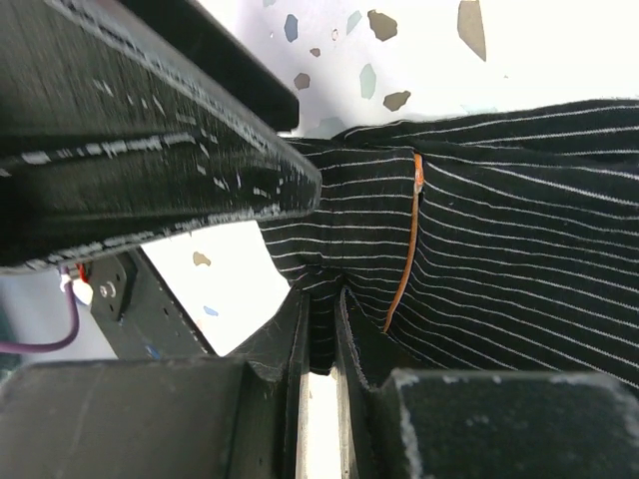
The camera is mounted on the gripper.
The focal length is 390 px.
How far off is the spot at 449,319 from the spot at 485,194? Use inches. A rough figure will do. 2 inches
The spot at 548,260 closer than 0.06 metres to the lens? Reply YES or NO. NO
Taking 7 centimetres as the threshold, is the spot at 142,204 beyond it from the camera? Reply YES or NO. YES
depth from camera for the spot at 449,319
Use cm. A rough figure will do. 13 centimetres
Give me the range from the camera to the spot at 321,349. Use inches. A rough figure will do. 5 inches
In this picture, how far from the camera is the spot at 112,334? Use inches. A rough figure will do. 14 inches
